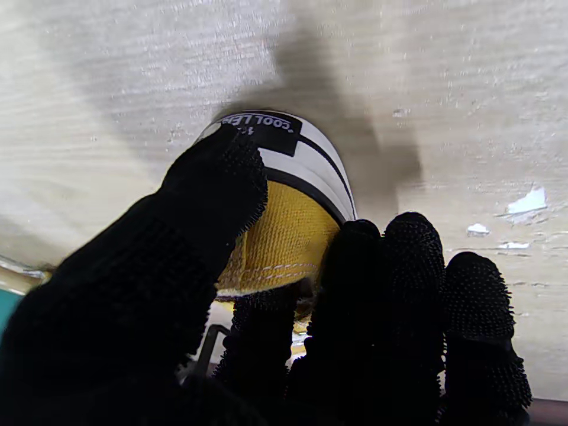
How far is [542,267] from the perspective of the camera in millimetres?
158

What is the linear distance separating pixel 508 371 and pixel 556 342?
20.9 centimetres

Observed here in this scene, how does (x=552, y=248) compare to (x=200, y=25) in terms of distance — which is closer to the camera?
(x=200, y=25)

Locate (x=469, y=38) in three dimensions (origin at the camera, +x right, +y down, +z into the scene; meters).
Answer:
(0.049, -0.046, 0.084)

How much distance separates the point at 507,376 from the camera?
8.8 centimetres

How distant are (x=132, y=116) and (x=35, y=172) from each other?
0.093m

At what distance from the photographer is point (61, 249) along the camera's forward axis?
0.288 m

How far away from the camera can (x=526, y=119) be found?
97 millimetres

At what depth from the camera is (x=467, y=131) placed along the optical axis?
0.345ft

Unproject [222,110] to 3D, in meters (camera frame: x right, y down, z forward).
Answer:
(-0.022, -0.038, 0.123)

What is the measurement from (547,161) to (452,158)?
1.25 inches

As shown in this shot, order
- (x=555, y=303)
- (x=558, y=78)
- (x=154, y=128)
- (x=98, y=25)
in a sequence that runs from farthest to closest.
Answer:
(x=555, y=303) > (x=154, y=128) > (x=98, y=25) > (x=558, y=78)

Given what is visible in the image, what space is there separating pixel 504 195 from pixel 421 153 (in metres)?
0.042

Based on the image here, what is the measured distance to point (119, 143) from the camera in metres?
0.152

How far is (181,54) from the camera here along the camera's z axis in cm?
10.8

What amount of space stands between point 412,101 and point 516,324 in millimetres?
209

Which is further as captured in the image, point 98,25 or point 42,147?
point 42,147

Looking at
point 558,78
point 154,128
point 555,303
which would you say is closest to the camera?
point 558,78

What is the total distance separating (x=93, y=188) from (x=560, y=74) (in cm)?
21.2

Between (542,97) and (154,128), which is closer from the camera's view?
(542,97)

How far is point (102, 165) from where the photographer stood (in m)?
0.170

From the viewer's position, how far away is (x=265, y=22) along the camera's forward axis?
0.093 meters

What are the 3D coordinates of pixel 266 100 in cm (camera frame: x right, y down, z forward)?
(-0.6, -3.9, 11.5)
